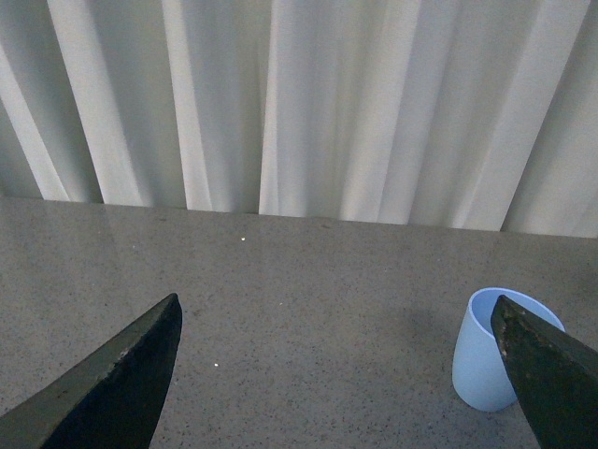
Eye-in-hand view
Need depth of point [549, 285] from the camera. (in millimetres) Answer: 523 mm from the camera.
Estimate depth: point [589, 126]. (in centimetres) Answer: Roughly 53.2 cm from the viewpoint.
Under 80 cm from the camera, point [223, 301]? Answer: yes
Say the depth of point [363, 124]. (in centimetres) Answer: Estimated at 56.7 cm.
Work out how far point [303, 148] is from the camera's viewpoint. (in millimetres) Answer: Roughly 595 mm.
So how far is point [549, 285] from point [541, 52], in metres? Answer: That's roughly 0.315 m.
